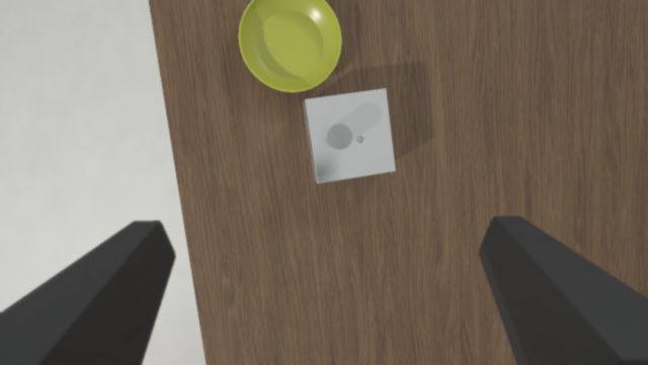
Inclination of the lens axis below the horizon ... 81 degrees
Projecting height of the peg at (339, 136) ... 0.9 in
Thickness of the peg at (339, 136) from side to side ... 0.8 in
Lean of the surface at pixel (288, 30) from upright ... 90 degrees
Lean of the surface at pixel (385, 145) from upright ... 90 degrees
